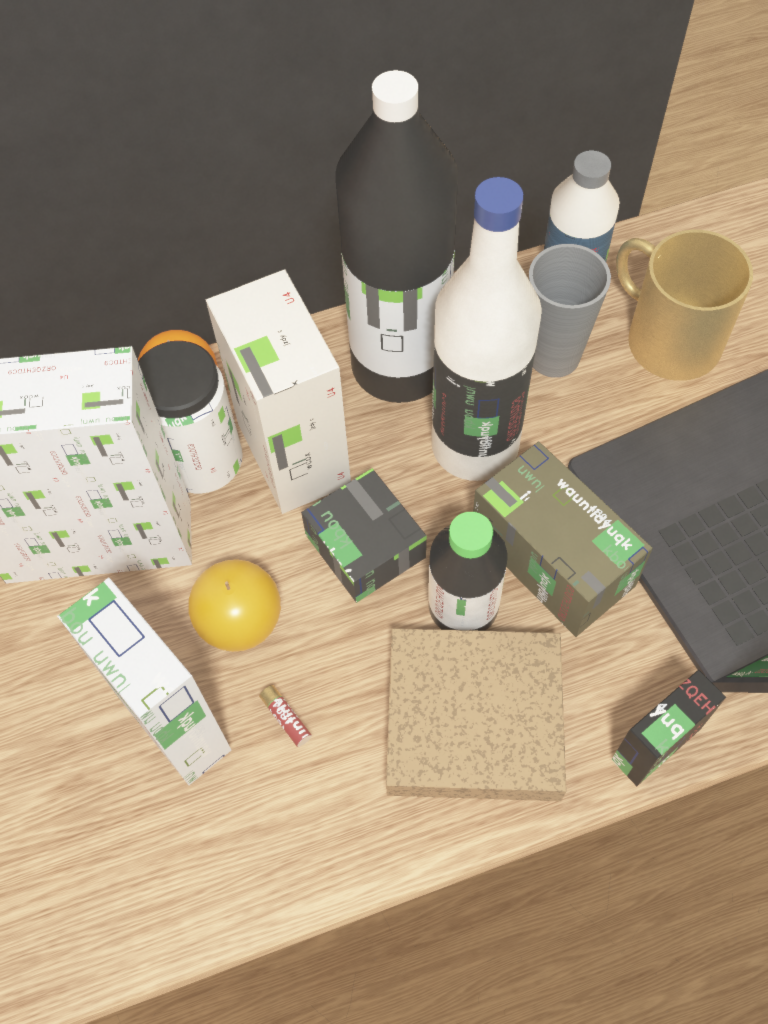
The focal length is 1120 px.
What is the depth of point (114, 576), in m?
0.918
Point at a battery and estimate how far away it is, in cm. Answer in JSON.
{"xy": [285, 715], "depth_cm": 84.6}
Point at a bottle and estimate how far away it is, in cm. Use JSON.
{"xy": [466, 574], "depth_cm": 79.7}
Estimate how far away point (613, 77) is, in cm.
131.1
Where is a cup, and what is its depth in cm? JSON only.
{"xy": [566, 285], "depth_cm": 95.9}
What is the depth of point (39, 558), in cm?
88.2
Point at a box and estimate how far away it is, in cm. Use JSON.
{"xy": [476, 715], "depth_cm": 82.4}
